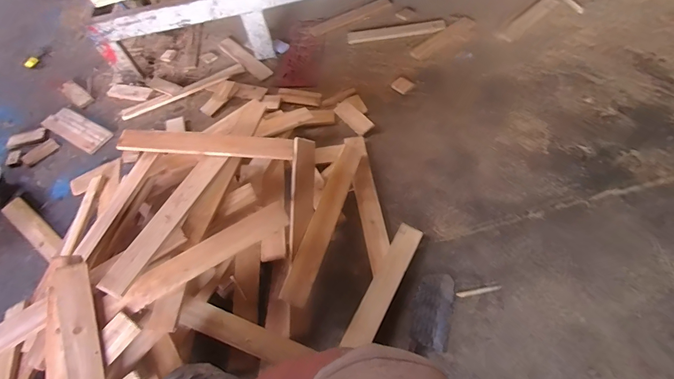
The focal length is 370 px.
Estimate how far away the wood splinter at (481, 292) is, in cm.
91.4
